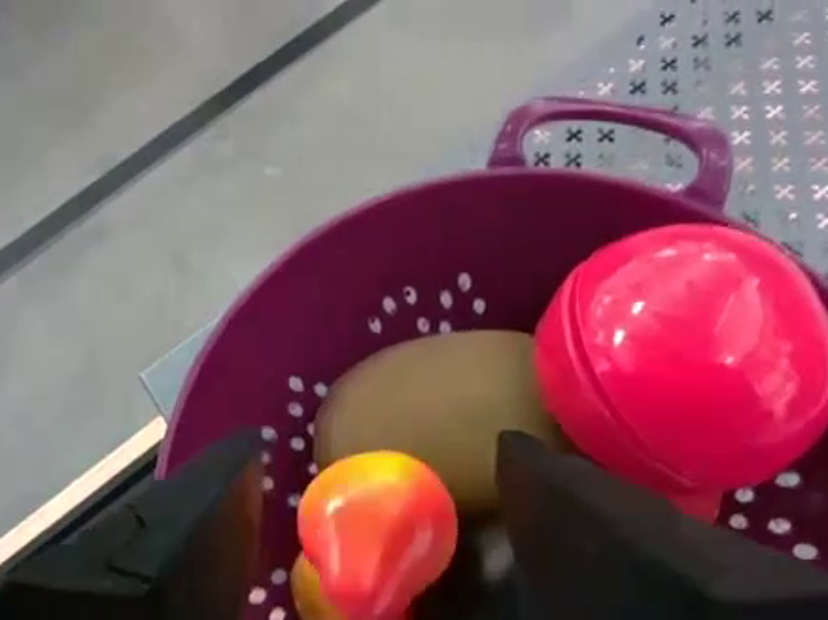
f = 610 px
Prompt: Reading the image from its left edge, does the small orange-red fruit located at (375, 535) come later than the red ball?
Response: no

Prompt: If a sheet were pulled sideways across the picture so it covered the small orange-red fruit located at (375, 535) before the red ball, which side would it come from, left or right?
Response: left

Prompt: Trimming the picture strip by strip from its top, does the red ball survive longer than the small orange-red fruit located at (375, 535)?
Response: no

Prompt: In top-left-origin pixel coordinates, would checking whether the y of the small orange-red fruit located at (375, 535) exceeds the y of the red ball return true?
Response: yes

